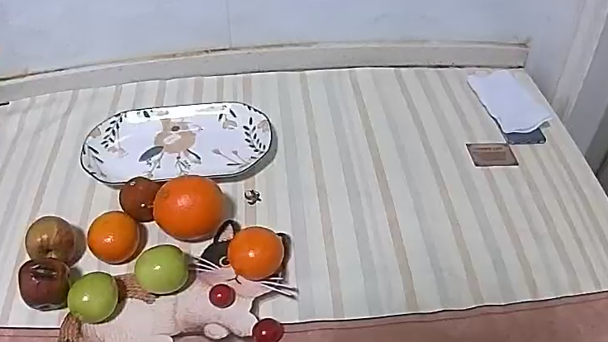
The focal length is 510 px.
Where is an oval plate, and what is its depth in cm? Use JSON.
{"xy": [220, 142], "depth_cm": 73.5}
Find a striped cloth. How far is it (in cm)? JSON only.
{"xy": [380, 197], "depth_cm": 65.7}
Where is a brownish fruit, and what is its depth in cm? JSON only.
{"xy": [45, 280], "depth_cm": 54.3}
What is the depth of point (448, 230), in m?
0.617
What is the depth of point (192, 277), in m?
0.595
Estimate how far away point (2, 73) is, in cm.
83.4
